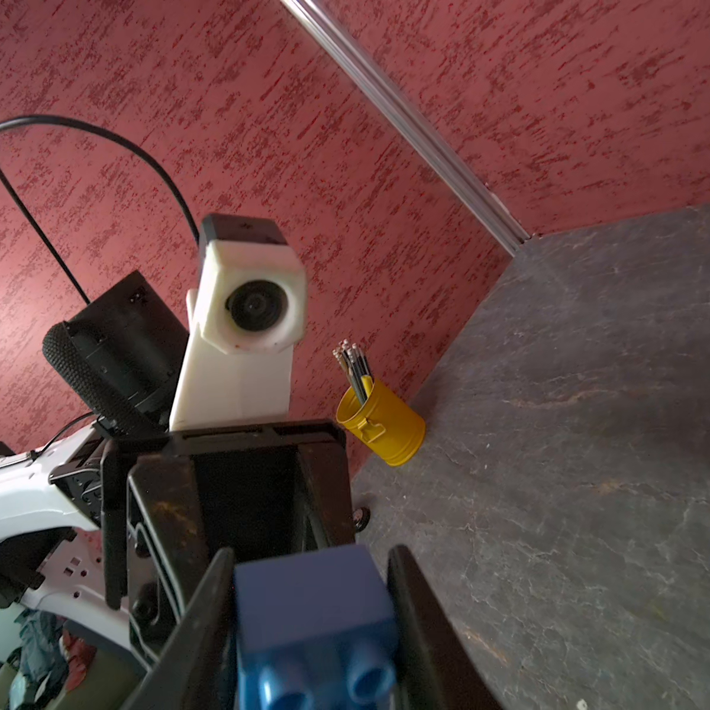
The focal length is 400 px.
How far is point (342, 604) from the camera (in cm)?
7.6
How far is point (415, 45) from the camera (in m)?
0.60
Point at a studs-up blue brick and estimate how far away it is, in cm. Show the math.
Location: (316, 639)
Edges: (237, 630), (395, 625)
Size in pixels = √((395 − 237)² + (630 − 625)²) = 158 px
Real size ≈ 2.9 cm
Depth = focal length × real size ÷ size in pixels = 400 × 2.9 ÷ 158 = 7.3 cm
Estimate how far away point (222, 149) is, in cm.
69.7
